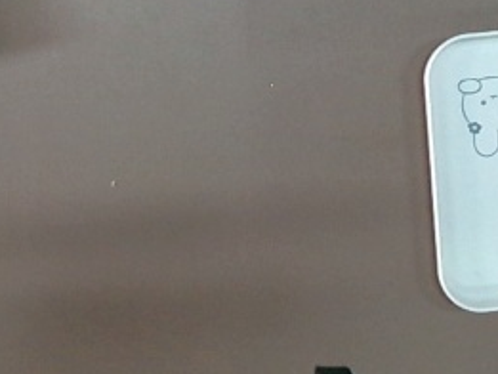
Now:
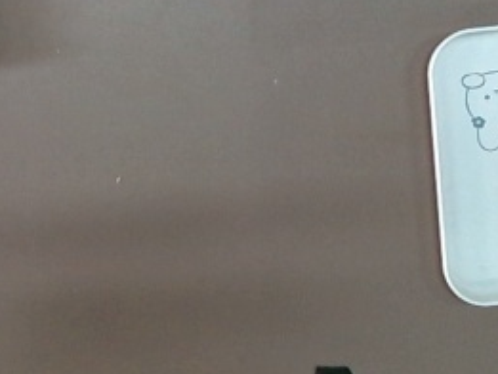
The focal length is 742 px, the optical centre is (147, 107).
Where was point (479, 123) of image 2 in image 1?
[476, 128]
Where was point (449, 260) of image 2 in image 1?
[444, 265]
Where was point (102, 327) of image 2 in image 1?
[95, 330]
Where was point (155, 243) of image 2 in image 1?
[150, 246]
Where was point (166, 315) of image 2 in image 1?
[161, 319]
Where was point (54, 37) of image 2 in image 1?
[50, 39]
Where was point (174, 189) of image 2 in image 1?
[169, 193]
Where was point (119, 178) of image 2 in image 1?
[114, 181]
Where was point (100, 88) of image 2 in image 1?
[95, 91]
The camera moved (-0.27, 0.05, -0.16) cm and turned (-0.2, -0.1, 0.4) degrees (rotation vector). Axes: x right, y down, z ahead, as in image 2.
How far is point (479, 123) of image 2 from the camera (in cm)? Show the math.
Match in image 1: (476, 128)
Lens distortion: small
With the camera's turn undone = (476, 128) rotated by (0.2, 0.1, -0.4) degrees = (478, 123)
Shift in x = 478 − 479 = -1 px, too small to triangulate
Depth by eye ≈ 57.3 cm
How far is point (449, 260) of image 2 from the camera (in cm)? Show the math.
Match in image 1: (444, 265)
Lens distortion: small
With the camera's turn undone = (444, 265) rotated by (0.2, 0.1, -0.4) degrees = (446, 260)
Shift in x = 446 − 449 = -3 px, too small to triangulate
Depth by eye ≈ 57.9 cm
